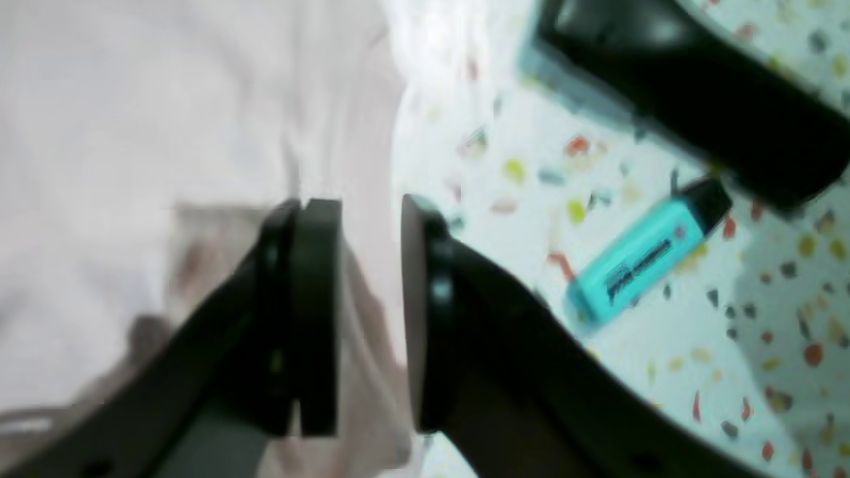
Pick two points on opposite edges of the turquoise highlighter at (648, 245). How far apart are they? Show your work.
Real span ≈ 2.8 cm
Edges: (631, 227), (671, 270)
Span in the image = √((671 − 631)² + (270 − 227)²) = 59 px
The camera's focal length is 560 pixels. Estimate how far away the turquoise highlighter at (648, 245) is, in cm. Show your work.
Distance = focal length × real span / span in the image = 560 × 2.8 / 59 = 26.6 cm
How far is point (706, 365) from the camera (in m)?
0.281
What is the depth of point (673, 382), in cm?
27.2
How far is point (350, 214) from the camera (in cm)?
23.3
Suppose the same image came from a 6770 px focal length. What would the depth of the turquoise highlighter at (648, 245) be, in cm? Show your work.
Distance = focal length × real span / span in the image = 6770 × 2.8 / 59 = 321.3 cm
